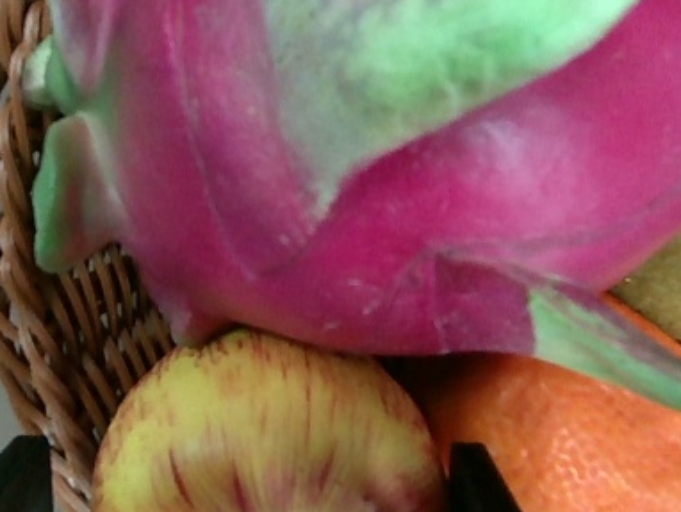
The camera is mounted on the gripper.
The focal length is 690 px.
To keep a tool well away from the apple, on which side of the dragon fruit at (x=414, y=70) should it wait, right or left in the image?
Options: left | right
right
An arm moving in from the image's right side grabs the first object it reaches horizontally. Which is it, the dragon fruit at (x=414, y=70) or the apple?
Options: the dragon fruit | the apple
the dragon fruit
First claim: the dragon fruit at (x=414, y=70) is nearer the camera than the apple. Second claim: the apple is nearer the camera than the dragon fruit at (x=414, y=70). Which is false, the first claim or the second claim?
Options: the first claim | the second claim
the second claim
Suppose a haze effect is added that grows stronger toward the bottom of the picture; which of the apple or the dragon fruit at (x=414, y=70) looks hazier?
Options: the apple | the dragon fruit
the apple
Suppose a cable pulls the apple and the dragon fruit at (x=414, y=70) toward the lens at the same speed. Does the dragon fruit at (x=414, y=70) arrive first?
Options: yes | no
yes
